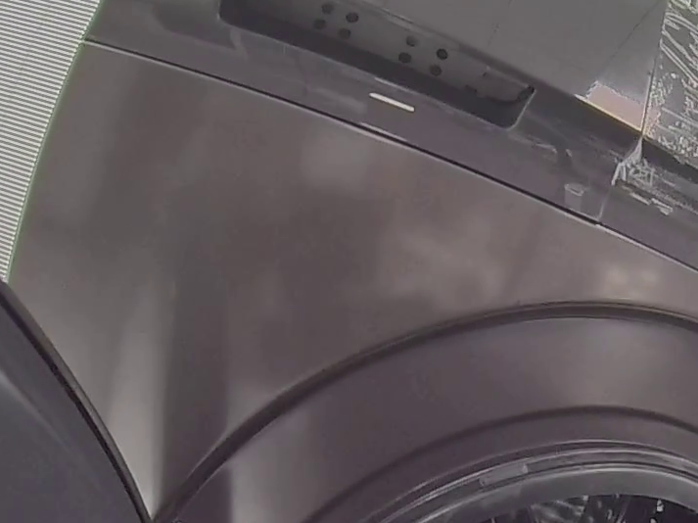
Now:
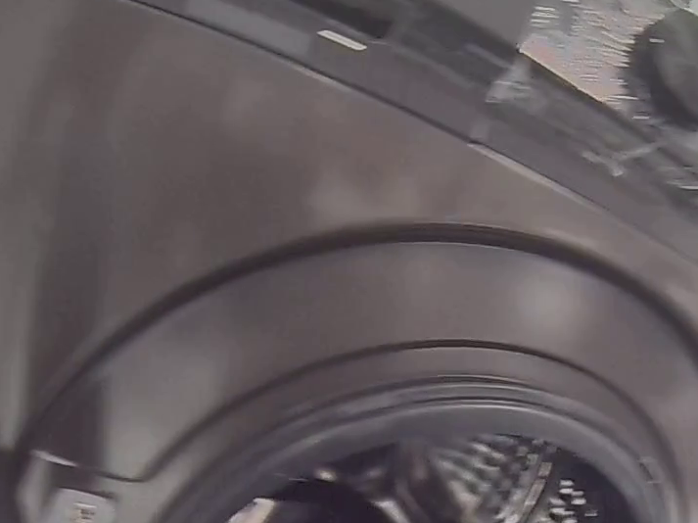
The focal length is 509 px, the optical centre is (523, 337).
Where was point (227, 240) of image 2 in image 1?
[365, 325]
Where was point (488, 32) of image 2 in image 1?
[599, 113]
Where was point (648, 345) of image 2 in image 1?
out of view
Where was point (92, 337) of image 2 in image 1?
[232, 418]
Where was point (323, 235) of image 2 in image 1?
[457, 317]
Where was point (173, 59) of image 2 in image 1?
[304, 150]
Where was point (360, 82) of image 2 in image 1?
[488, 169]
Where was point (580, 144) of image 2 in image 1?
[689, 217]
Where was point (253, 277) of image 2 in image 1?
[389, 358]
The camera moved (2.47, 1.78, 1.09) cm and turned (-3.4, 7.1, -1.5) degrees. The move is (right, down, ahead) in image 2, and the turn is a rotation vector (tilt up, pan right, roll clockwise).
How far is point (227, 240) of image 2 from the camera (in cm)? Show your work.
Same point in image 1: (365, 325)
Lens distortion: too large to triangulate
Depth by eye ~ 16.5 cm
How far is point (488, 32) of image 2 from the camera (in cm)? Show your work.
Same point in image 1: (599, 113)
Lens distortion: too large to triangulate
Depth by eye ~ 17.6 cm
